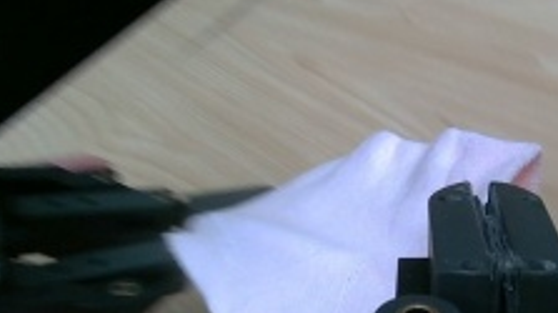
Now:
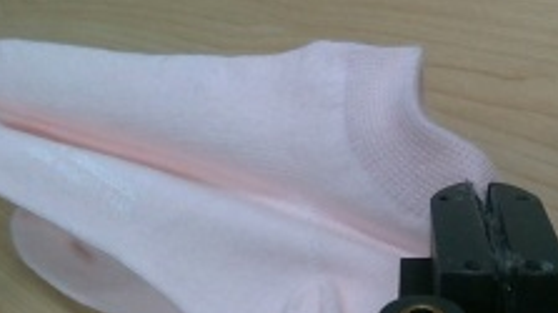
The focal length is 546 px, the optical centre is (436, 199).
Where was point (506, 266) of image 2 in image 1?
on the gripper
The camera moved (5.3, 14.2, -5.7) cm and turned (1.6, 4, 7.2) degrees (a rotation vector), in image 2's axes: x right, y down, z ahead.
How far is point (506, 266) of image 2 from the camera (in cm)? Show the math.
Same point in image 1: it moves with the camera, so can't triangulate
Depth ~ 8.1 cm
